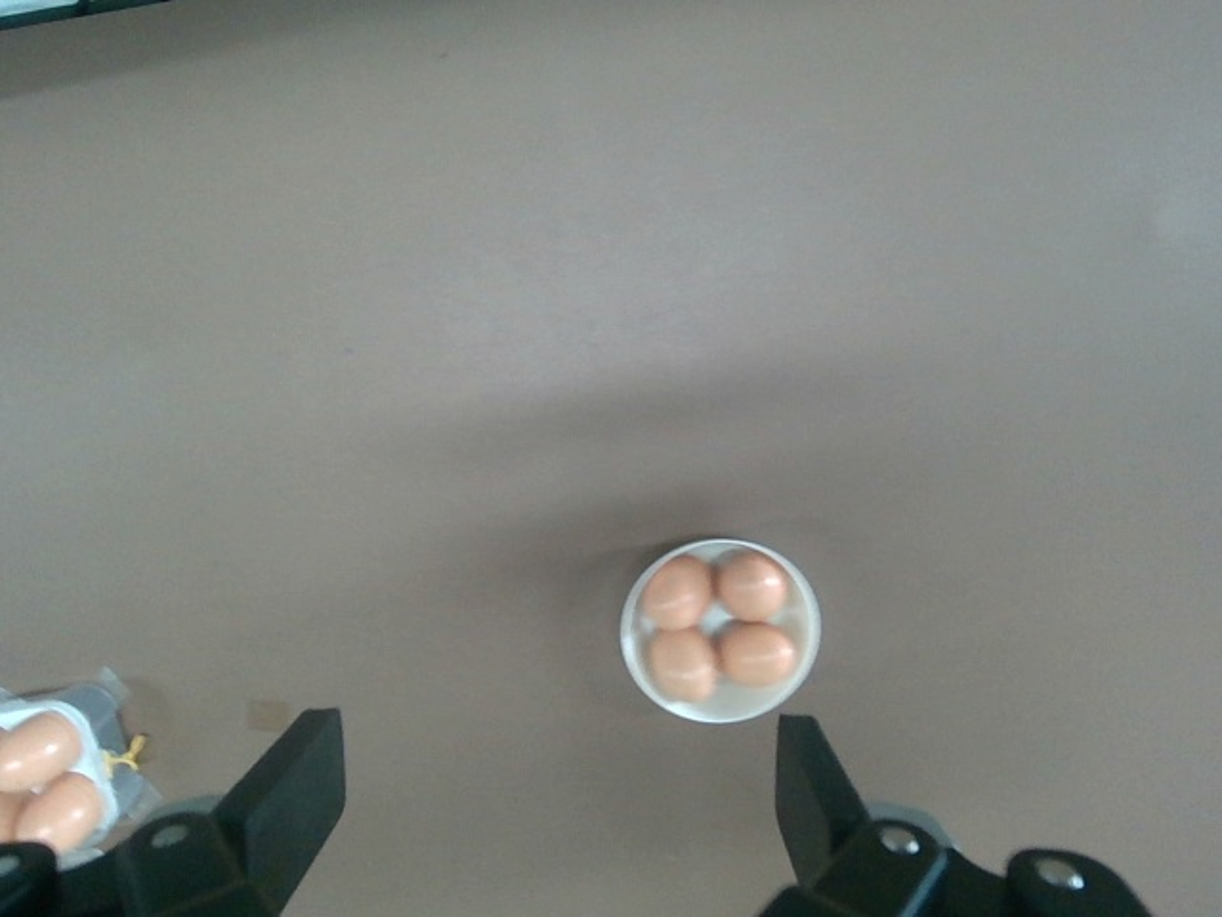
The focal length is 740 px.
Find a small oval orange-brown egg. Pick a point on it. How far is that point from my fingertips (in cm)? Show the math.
Where the fingertips would meet: at (567, 730), depth ≈ 16.4 cm
Small oval orange-brown egg: at (757, 650), depth ≈ 45.8 cm
Forward = object depth − fingertip depth = 45.8 − 16.4 = 29.4 cm
Right of the fingertips ≈ 9.9 cm
Down from the fingertips ≈ 5.8 cm
Distance = √(forward² + right² + down²) = √(29.4² + 9.9² + 5.8²) = 31.6 cm
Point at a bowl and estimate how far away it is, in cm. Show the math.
Pixel: (732, 702)
Edge pixels: (621, 631), (820, 631)
Size in pixels = 820 − 621 = 199 px
Physical size ≈ 12.4 cm
Depth = focal length × physical size ÷ size in pixels = 740 × 12.4 ÷ 199 = 46.1 cm
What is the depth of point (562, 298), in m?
0.469
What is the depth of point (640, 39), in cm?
44.5
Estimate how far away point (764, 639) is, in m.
0.459
